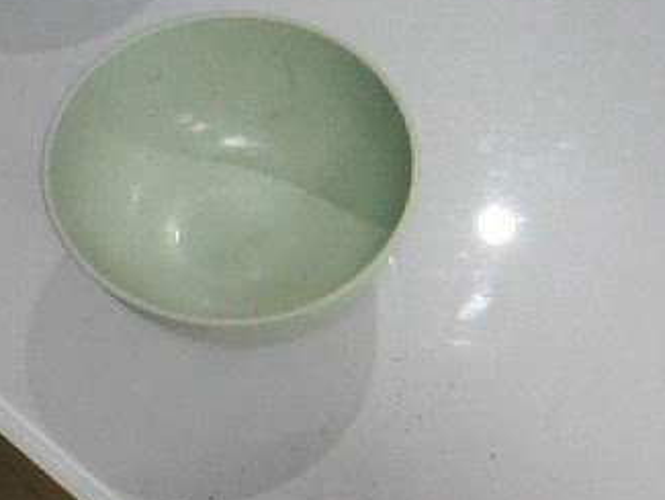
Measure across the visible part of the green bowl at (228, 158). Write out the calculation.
True size ≈ 12.7 cm
Opposite edges: (46, 171), (412, 171)
Apparent size = 412 - 46 = 366 px
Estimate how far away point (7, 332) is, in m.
0.39
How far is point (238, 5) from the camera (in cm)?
46.2
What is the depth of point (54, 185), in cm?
34.6
